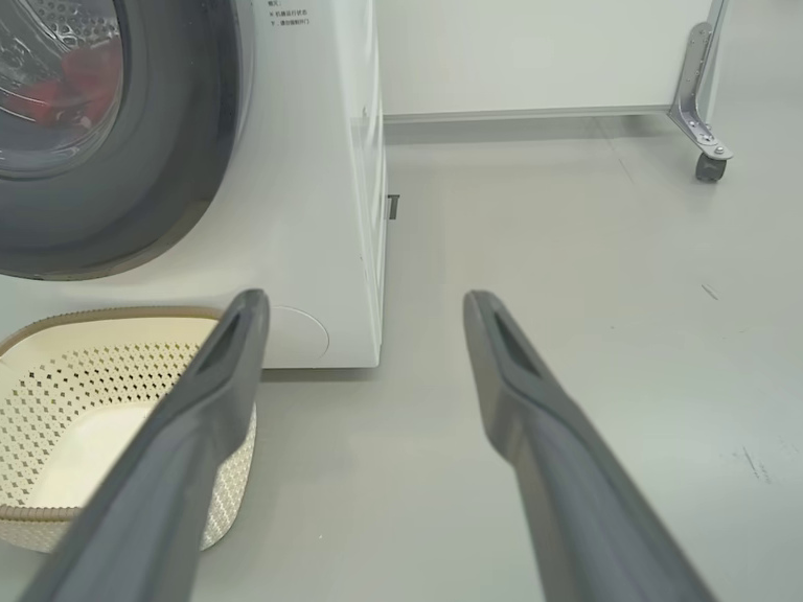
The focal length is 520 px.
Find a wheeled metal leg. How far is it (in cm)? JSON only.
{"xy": [715, 153], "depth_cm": 82.3}
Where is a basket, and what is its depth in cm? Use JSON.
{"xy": [88, 367], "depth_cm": 56.7}
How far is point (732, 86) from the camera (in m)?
1.108
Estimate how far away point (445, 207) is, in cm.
85.8
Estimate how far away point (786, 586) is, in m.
0.398
